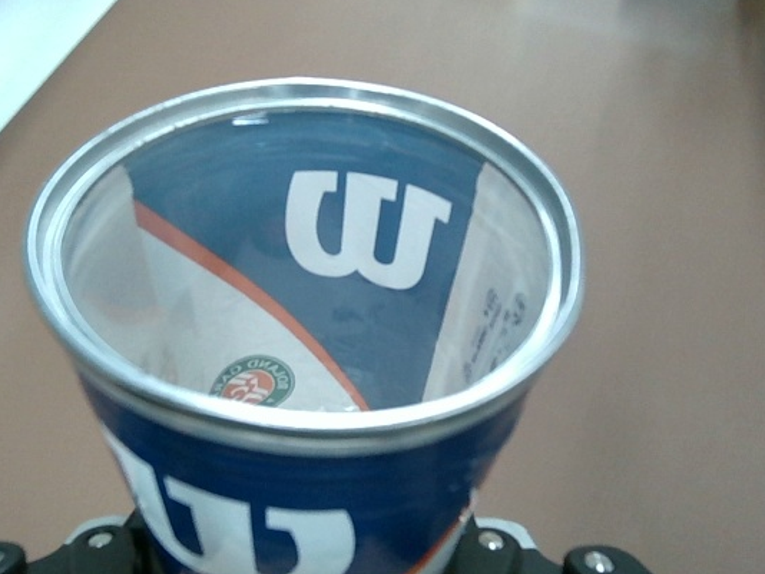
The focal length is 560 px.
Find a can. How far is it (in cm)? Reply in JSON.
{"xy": [307, 284], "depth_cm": 14.7}
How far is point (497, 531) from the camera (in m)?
0.115
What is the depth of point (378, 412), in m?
0.068
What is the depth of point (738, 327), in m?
0.332
